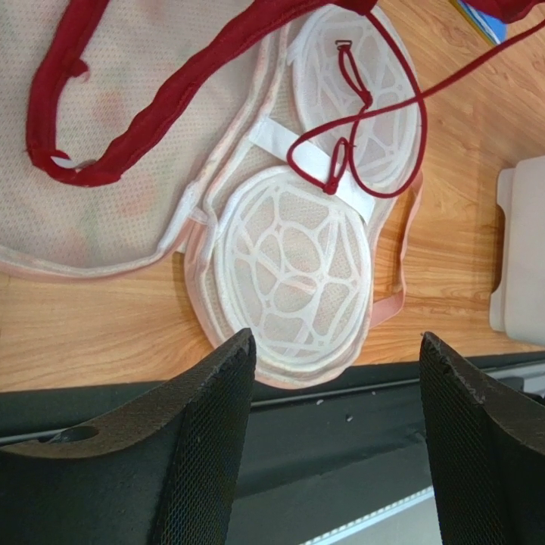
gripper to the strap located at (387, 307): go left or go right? right
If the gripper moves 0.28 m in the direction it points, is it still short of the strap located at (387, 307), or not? no
